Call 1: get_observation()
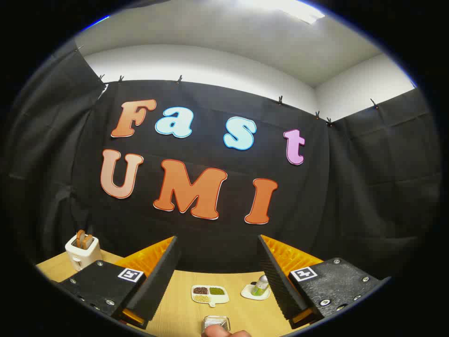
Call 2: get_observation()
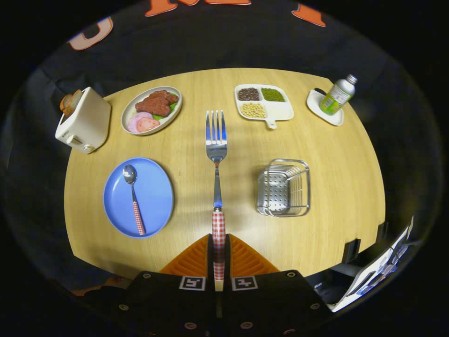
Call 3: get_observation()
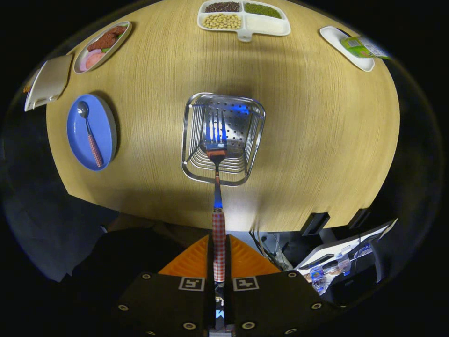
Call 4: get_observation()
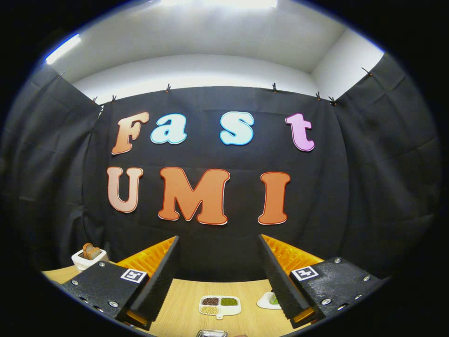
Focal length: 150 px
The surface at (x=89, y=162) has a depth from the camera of 78 centimetres.
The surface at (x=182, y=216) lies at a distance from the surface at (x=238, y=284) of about 49 centimetres.
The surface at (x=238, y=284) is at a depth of 52 centimetres.
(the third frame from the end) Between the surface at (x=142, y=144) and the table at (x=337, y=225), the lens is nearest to the table at (x=337, y=225).
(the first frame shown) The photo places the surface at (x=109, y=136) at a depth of 76 centimetres.
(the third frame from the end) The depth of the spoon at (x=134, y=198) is 31 centimetres.
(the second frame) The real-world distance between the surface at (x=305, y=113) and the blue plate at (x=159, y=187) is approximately 45 centimetres.
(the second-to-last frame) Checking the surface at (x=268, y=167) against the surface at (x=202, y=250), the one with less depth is the surface at (x=202, y=250).
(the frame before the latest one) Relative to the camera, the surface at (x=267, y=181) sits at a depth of 26 centimetres.
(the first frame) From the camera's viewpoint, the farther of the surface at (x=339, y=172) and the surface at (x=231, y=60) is the surface at (x=231, y=60).
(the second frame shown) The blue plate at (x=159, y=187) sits 32 centimetres from the camera.
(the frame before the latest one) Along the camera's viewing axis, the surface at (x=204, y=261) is 9 centimetres out.
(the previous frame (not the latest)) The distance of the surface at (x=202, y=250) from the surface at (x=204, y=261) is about 2 centimetres.
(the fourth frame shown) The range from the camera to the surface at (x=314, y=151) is 73 centimetres.
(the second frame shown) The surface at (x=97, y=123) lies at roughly 33 centimetres from the camera.
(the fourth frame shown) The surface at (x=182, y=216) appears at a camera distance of 69 centimetres.
